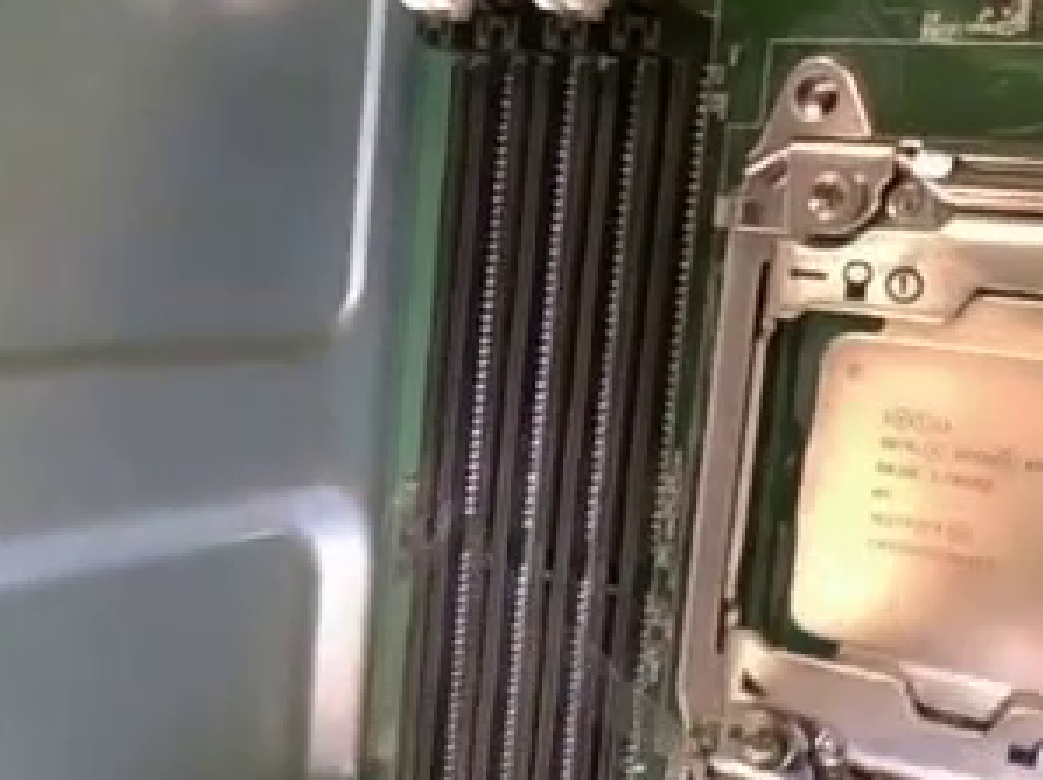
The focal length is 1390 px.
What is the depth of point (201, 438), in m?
0.183
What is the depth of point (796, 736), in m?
0.176
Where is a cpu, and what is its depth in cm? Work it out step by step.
Location: (995, 512)
Endpoints: (971, 676), (1010, 353)
Apparent size = √((1010 - 971)² + (676 - 353)²) = 325 px
Actual size ≈ 3.8 cm
Depth = focal length × actual size / apparent size = 1390 × 3.8 / 325 = 16.3 cm
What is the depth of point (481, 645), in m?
0.206
